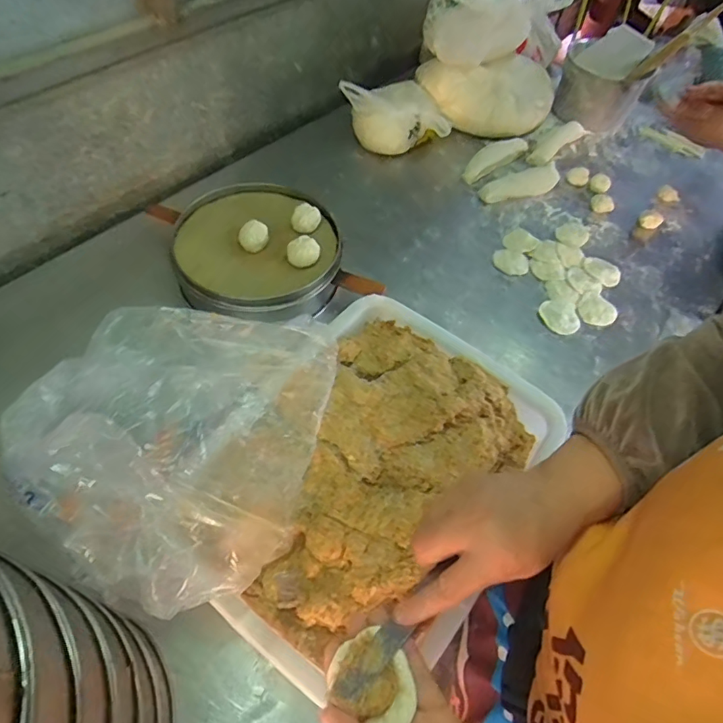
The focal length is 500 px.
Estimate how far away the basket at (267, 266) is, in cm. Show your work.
Opposite edges: (178, 284), (384, 285)
Real size ~ 30.6 cm
Apparent size = sqrt((384 - 178)**2 + (285 - 284)**2) = 206 px
Distance from the camera = focal length * real size / apparent size = 500 * 30.6 / 206 = 74.3 cm
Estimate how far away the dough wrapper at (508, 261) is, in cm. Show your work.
Opposite edges: (492, 258), (529, 267)
Real size ~ 6.3 cm
Apparent size = sqrt((529 - 492)**2 + (267 - 258)**2) = 38 px
Distance from the camera = focal length * real size / apparent size = 500 * 6.3 / 38 = 82.9 cm
